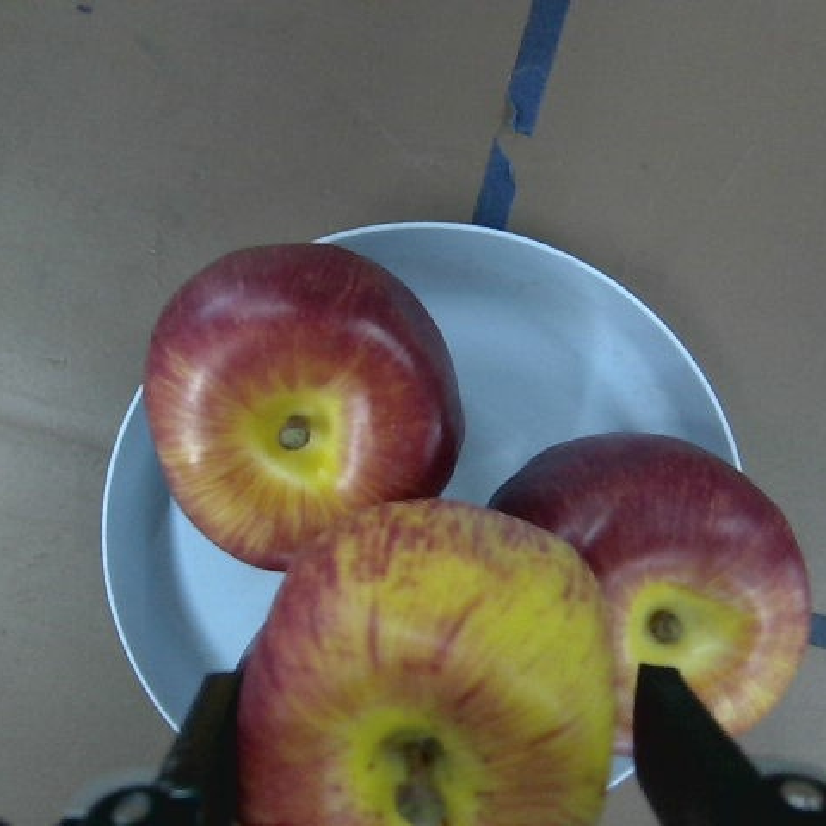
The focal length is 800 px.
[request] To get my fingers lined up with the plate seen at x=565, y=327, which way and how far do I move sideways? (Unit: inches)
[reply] Approximately 1.6 inches to the right.
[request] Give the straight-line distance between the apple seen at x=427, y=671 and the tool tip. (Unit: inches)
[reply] 1.8 inches, roughly.
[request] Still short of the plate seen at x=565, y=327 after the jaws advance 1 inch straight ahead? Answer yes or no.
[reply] yes
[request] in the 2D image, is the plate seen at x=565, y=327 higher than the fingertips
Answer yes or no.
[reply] Yes.
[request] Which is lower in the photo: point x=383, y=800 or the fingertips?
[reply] Point x=383, y=800 is lower in the photo.
